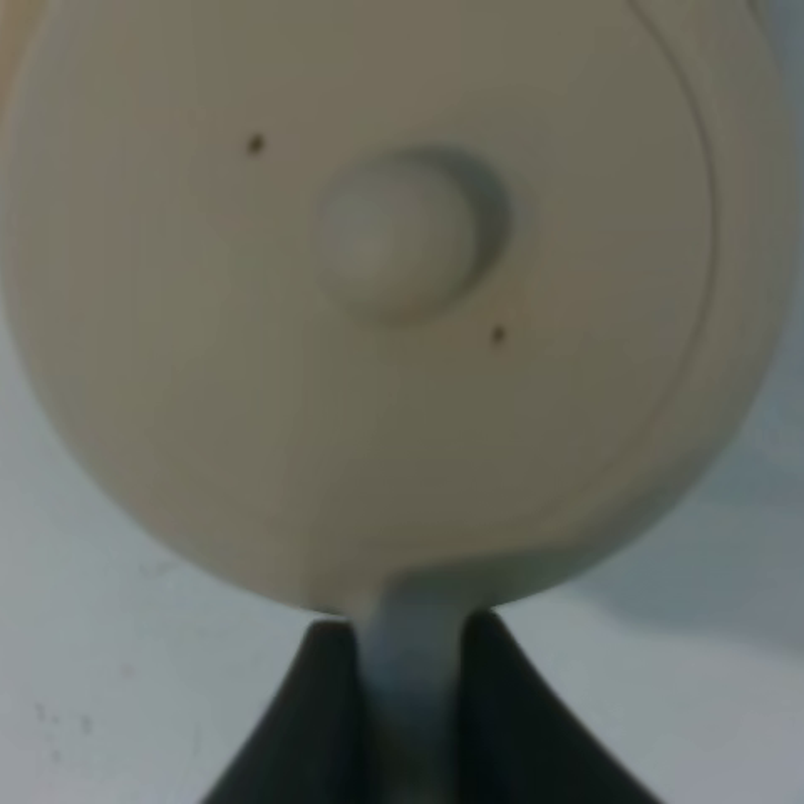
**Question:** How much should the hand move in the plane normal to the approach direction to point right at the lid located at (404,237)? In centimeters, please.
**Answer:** right 0.2 cm / up 4.7 cm

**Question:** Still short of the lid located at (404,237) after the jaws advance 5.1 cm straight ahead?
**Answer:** no

